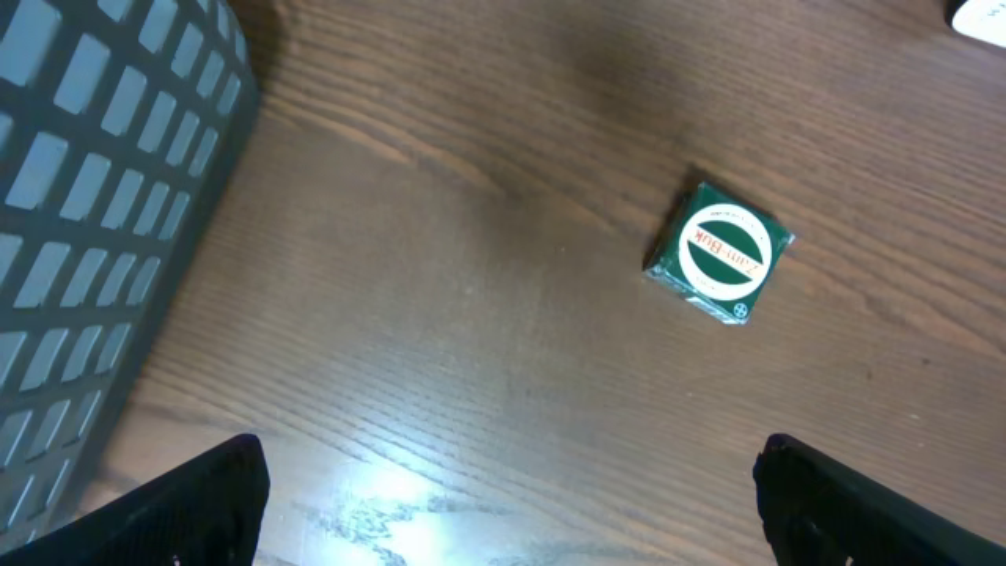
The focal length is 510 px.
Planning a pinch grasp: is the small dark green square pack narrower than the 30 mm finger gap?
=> no
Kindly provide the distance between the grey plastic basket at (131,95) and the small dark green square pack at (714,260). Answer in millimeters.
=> about 293 mm
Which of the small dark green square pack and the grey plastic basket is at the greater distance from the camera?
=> the small dark green square pack
